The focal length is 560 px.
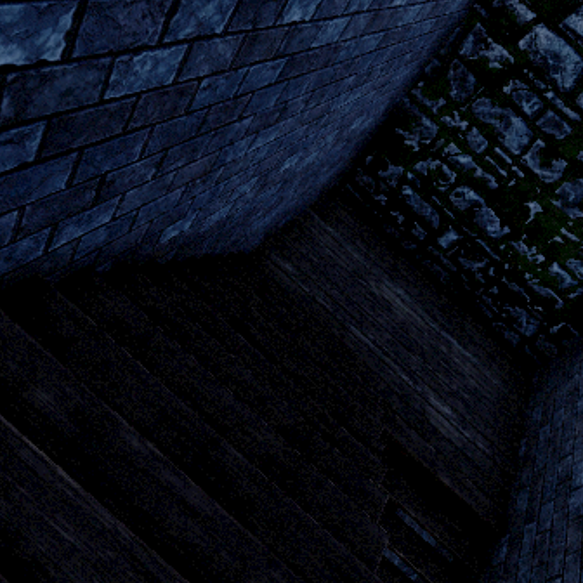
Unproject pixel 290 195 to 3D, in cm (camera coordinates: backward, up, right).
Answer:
(-572, 99, 2)

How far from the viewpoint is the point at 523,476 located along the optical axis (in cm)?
613

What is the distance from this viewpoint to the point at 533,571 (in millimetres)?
4830

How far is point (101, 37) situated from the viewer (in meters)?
1.56

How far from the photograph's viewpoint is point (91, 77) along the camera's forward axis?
165cm

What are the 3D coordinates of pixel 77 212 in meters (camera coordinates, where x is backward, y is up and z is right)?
(-2.22, 0.31, -0.82)

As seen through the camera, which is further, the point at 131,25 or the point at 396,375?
the point at 396,375

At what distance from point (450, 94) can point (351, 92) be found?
2.88 meters

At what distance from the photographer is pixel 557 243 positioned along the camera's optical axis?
700 cm

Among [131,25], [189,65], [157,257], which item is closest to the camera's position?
[131,25]

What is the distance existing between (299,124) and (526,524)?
176 inches

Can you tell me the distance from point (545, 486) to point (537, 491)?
117 mm

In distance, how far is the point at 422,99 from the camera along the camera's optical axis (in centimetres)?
699

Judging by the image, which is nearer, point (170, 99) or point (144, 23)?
point (144, 23)

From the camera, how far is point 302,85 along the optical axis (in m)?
3.32

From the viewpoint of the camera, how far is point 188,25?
1854 mm

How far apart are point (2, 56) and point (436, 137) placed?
6500mm

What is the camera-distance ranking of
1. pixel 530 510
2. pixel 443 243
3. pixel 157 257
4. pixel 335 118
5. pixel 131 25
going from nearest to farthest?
pixel 131 25 < pixel 157 257 < pixel 335 118 < pixel 530 510 < pixel 443 243

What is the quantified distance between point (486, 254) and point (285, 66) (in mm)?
5445

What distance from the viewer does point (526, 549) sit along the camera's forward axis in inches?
202

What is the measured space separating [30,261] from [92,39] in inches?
39.0

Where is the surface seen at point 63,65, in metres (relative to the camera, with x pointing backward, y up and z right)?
(-1.52, 0.60, -0.60)

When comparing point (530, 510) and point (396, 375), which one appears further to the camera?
point (396, 375)
